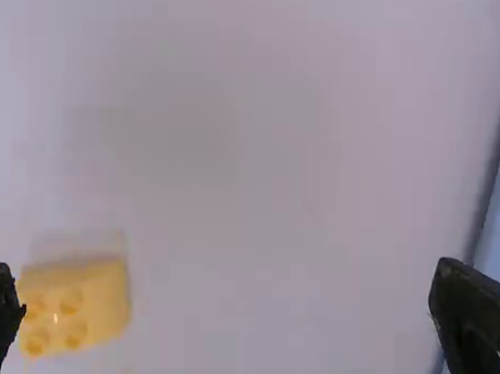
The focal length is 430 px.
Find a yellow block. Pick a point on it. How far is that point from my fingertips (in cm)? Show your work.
Where the fingertips would meet: at (224, 285), depth ≈ 9.5 cm
Yellow block: at (78, 303), depth ≈ 18.6 cm
Forward = object depth - fingertip depth = 18.6 - 9.5 = 9.1 cm
Right of the fingertips ≈ -6.3 cm
Down from the fingertips ≈ 4.2 cm
Straight-line distance = √(forward² + right² + down²) = √(9.1² + (-6.3)² + 4.2²) = 11.8 cm
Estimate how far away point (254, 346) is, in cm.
22.9
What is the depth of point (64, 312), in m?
0.18
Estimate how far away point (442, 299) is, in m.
0.09
